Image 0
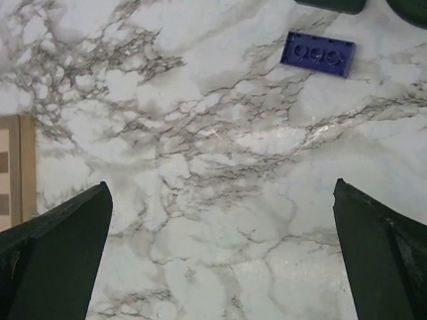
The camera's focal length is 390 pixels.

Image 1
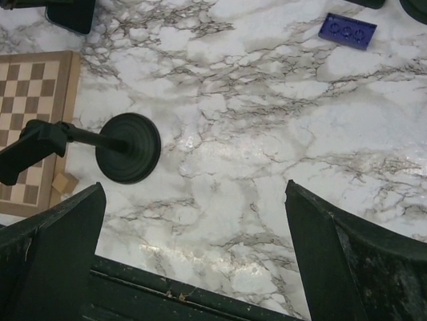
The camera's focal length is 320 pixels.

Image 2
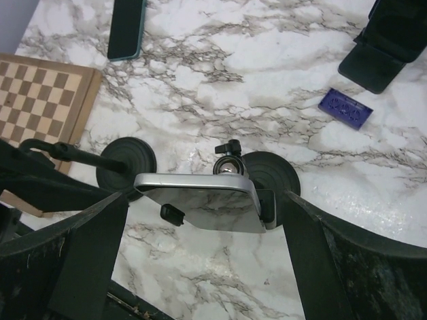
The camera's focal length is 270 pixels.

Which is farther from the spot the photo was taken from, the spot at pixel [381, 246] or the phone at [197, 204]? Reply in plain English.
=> From the camera's viewpoint, the farther of the spot at pixel [381, 246] and the phone at [197, 204] is the phone at [197, 204].
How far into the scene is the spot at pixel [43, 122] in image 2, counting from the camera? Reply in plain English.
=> The distance between the lens and the spot at pixel [43, 122] in image 2 is 0.508 m.
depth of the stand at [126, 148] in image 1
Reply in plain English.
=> The picture puts the stand at [126, 148] in image 1 at a depth of 0.482 m.
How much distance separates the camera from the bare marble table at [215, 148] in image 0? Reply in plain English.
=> Looking through the camera, the bare marble table at [215, 148] in image 0 is about 0.418 m away.
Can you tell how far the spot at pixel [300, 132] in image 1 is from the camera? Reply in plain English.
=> Seen from the camera, the spot at pixel [300, 132] in image 1 lies at a depth of 0.418 m.
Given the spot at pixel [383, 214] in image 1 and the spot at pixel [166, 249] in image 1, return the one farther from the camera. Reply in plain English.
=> When the spot at pixel [383, 214] in image 1 and the spot at pixel [166, 249] in image 1 are compared by camera distance, the farther is the spot at pixel [166, 249] in image 1.
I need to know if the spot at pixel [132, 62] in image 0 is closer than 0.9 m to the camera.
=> Yes.
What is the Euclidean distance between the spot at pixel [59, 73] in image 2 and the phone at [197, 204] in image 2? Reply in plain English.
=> The phone at [197, 204] in image 2 lies at a distance from the spot at pixel [59, 73] in image 2 of about 0.462 m.
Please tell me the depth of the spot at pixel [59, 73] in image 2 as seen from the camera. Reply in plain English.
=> The spot at pixel [59, 73] in image 2 appears at a camera distance of 0.521 m.
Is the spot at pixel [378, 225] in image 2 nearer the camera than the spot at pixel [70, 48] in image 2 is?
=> Yes.
